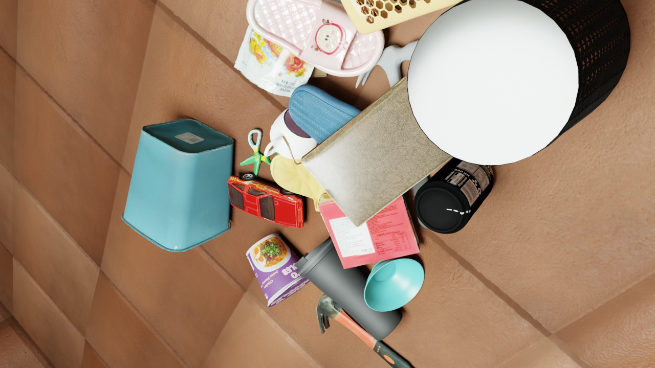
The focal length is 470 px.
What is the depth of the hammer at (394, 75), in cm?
77.5
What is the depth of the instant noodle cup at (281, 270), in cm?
100.8
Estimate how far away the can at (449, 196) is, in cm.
69.4
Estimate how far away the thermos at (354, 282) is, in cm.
92.2
